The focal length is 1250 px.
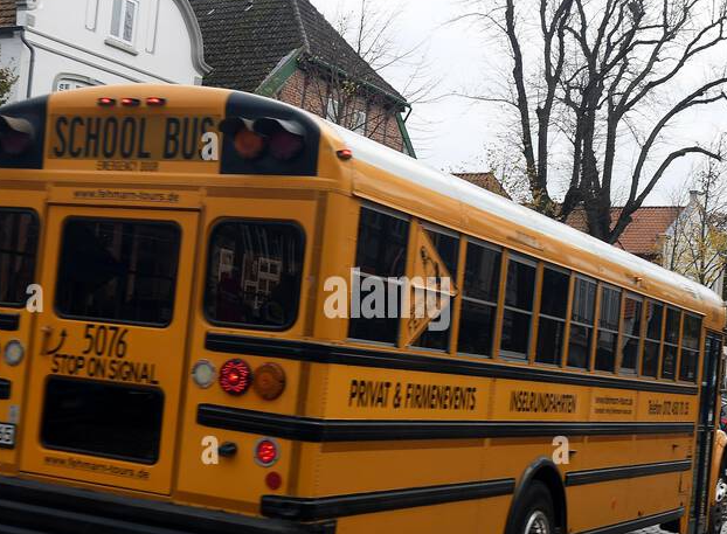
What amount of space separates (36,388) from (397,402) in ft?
6.22

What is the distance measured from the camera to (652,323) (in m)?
10.9

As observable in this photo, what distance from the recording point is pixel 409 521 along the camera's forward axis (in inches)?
266

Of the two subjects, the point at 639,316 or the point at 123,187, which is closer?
the point at 123,187

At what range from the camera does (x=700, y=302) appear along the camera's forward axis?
1239 centimetres

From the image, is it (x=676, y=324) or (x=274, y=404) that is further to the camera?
(x=676, y=324)

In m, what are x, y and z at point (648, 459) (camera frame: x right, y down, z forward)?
(2.55, 1.73, 11.06)

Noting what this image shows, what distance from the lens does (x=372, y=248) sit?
6.28 m

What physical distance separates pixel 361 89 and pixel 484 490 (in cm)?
2851

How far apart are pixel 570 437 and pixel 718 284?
39.1 metres

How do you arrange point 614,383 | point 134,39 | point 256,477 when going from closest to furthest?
point 256,477 → point 614,383 → point 134,39

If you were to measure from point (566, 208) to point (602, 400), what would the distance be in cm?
2111

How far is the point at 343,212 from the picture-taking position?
6.02 metres

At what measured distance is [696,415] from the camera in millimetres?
12475

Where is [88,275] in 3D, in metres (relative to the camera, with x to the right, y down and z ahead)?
(-1.43, 0.05, 6.53)

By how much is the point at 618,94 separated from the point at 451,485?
26.5 meters

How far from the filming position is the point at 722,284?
45.3m

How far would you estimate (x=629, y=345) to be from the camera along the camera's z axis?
1026 cm

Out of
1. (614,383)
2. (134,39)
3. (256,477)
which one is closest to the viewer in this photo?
(256,477)

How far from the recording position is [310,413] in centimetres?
591

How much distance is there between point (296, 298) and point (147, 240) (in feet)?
3.03

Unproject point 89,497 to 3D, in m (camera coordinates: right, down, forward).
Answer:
(-1.38, 1.16, 6.24)

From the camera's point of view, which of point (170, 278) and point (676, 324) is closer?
point (170, 278)
